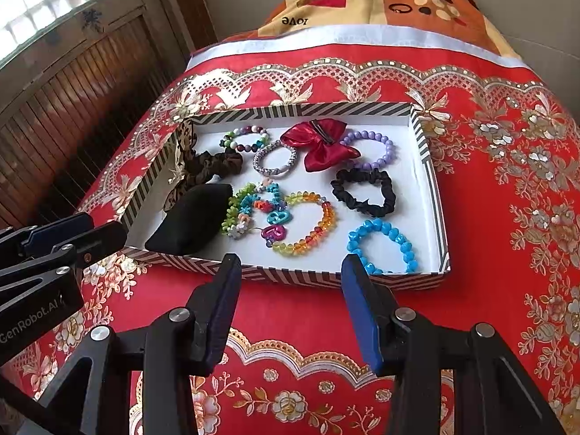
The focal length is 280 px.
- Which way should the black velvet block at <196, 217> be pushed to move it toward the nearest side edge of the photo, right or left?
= left
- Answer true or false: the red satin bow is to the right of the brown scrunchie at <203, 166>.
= true
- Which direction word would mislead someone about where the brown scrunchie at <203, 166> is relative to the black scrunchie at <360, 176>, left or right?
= right
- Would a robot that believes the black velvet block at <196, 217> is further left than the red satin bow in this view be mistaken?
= no
